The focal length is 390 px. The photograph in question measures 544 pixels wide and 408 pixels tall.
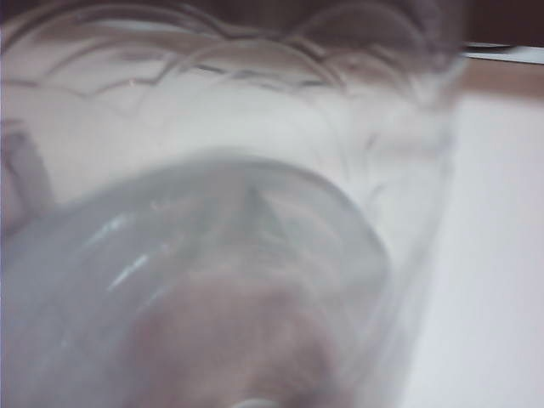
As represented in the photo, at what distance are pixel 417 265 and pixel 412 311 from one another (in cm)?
3.2

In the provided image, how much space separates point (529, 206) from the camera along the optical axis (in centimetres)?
24.5

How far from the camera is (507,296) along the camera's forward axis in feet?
0.637

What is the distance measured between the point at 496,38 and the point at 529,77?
2.48 inches

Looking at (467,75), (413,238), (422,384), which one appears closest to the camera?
(422,384)

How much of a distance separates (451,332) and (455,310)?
14mm

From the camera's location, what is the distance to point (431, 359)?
17.2 centimetres

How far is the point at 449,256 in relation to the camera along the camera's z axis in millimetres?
218

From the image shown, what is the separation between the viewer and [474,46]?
18.08 inches

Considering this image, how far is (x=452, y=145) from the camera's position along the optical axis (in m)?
0.309

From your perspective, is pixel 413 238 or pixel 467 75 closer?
pixel 413 238

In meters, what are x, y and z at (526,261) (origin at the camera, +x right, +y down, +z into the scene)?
(0.135, 0.032, 0.210)

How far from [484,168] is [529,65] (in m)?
0.226

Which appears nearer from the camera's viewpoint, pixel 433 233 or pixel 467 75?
pixel 433 233

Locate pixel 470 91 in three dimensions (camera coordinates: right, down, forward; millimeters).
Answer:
(191, -110, 383)

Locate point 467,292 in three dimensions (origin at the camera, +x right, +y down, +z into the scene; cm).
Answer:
(9.7, 4.6, 19.8)

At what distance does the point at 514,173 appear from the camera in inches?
10.73

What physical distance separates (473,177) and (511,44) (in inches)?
9.71

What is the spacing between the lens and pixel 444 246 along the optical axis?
0.225 meters

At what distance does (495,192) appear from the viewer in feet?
0.848

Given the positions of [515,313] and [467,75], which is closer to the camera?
[515,313]

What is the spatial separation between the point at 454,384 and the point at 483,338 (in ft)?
0.094

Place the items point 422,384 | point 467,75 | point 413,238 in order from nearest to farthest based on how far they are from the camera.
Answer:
point 422,384
point 413,238
point 467,75
